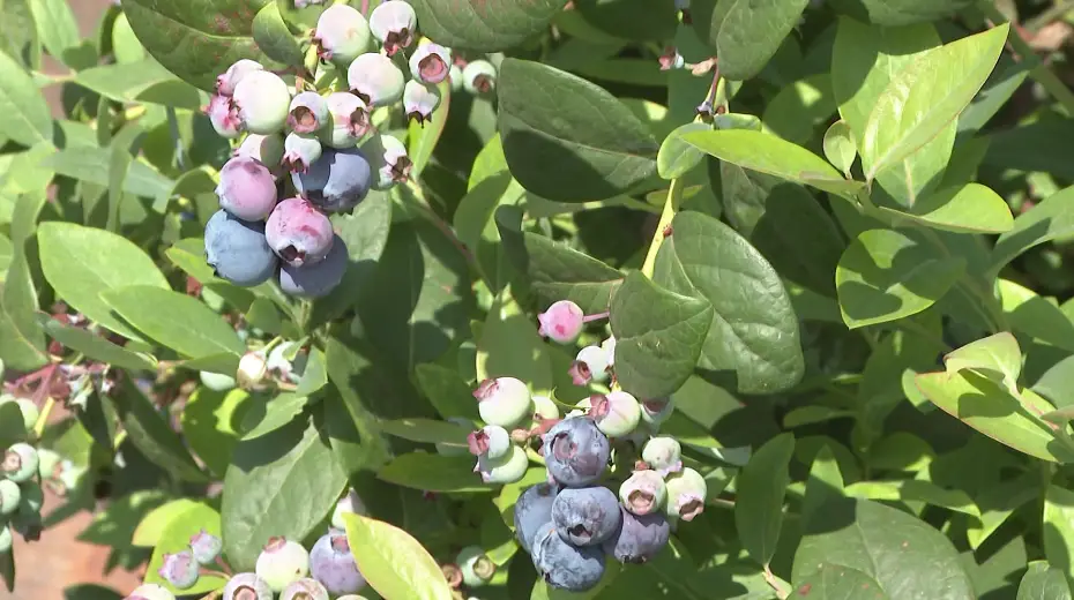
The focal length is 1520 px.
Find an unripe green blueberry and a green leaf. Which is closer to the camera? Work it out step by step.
Unripe green blueberry: at (262, 102), depth ≈ 27.5 cm
Green leaf: at (736, 304), depth ≈ 30.7 cm
Comparison: 27.5 < 30.7
Answer: unripe green blueberry
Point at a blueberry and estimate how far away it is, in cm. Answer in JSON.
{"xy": [335, 180], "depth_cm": 28.0}
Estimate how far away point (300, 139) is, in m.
0.277
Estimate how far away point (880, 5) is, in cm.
33.0
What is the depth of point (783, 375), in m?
0.302
